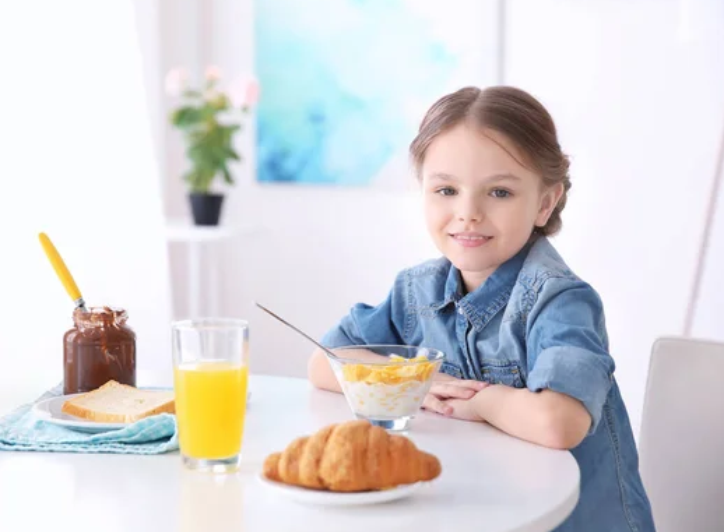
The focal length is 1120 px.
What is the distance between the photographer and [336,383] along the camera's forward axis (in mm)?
1392

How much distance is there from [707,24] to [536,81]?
774 millimetres

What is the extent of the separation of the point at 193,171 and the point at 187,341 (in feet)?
8.45

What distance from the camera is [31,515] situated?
0.90 meters

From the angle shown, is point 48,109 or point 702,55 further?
point 702,55

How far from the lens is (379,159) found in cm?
387

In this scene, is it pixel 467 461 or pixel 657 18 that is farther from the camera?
pixel 657 18

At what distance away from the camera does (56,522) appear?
34.6 inches

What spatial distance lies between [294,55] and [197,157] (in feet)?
2.12

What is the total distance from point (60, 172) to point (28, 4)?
37 centimetres

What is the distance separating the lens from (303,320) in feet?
13.3

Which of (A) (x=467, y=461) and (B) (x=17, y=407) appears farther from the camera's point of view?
(B) (x=17, y=407)

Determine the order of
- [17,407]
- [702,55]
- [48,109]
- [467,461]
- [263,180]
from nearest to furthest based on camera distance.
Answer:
[467,461]
[17,407]
[48,109]
[702,55]
[263,180]

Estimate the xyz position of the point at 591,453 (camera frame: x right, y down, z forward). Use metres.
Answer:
(0.27, 0.22, 1.30)

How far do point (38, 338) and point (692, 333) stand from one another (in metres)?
1.97

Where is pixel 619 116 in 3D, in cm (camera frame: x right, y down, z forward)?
(82, -47, 354)

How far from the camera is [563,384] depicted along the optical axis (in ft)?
3.84

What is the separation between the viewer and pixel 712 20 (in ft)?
9.58

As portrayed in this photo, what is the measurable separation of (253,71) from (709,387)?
2.78m

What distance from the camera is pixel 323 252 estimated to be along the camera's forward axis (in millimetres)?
3996

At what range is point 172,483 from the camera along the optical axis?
3.25 ft

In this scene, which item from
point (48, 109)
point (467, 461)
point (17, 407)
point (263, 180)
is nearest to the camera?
point (467, 461)

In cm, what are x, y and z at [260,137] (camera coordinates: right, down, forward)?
(-37, -46, 403)
